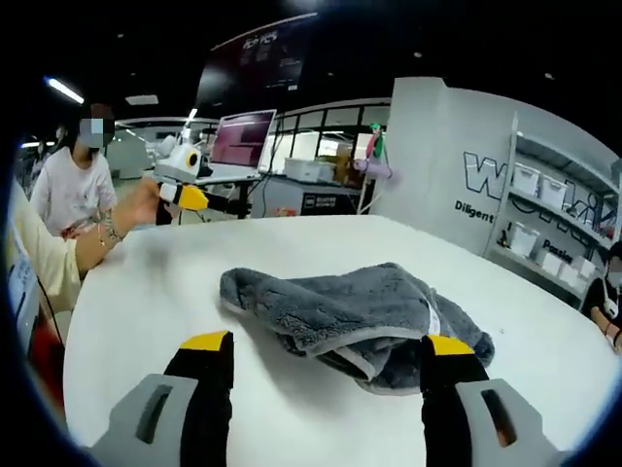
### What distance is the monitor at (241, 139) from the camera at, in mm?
about 675 millimeters

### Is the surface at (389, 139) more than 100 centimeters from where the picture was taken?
yes

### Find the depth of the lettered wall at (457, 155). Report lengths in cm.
about 197.1 centimeters

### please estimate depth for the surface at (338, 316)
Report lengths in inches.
about 5.7 inches

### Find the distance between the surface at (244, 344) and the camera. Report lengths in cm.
about 19.7 centimeters

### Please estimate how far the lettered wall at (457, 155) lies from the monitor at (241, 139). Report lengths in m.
about 2.458 meters

